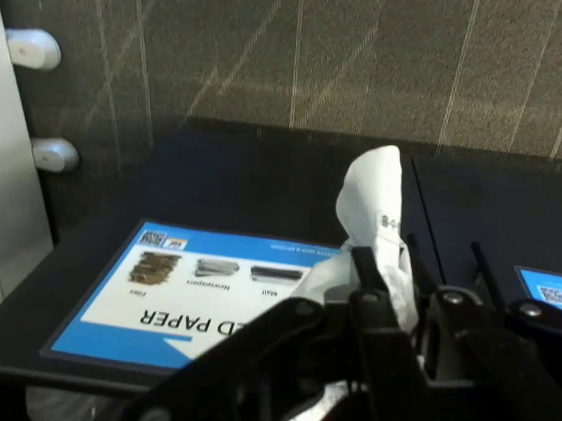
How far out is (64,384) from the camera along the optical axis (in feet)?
1.301

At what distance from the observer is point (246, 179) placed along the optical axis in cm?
72.9

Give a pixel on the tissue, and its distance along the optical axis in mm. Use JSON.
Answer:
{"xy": [370, 192], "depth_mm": 167}

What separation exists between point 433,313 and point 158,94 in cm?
92.7

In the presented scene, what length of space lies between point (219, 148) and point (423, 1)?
0.441 metres

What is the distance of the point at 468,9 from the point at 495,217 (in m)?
0.382

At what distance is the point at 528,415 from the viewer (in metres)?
0.075

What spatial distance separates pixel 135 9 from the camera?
2.893 feet

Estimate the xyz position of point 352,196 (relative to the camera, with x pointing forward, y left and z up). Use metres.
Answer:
(0.174, -0.027, 0.005)

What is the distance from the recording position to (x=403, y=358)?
93mm

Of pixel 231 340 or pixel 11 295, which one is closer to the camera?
pixel 231 340

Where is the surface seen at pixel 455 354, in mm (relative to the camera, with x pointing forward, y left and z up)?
(107, -41, -34)

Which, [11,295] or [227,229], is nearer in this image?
[11,295]

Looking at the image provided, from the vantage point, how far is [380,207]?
0.162 m

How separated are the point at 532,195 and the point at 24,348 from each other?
0.741 metres

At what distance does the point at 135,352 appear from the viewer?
1.381 feet

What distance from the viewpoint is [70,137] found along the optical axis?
1.046 metres

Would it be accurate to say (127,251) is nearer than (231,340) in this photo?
No
